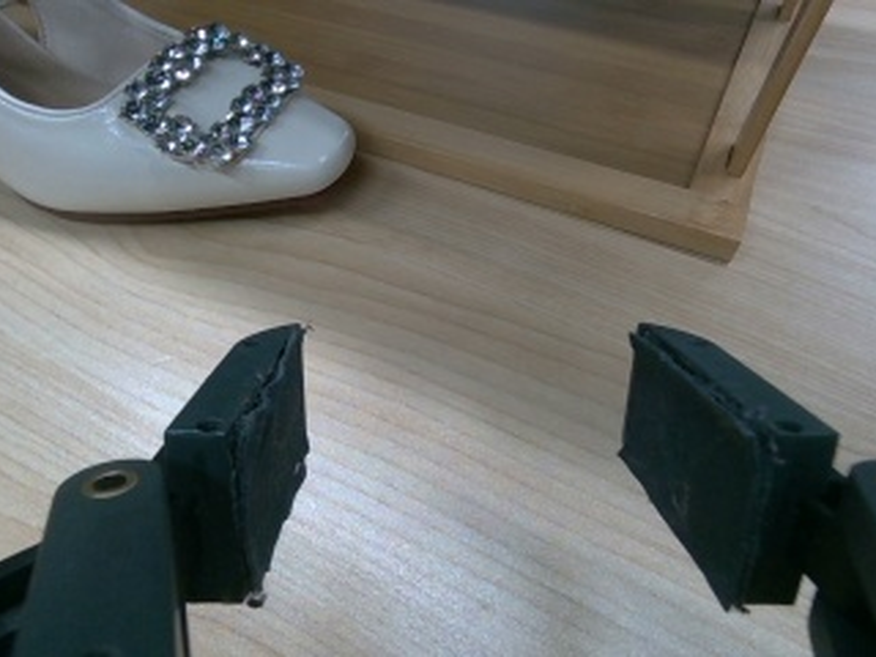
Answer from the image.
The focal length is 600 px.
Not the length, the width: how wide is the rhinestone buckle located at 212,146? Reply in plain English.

Somewhere near 41 millimeters.

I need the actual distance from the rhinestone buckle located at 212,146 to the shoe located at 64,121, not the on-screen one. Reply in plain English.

My estimate is 46 millimeters.

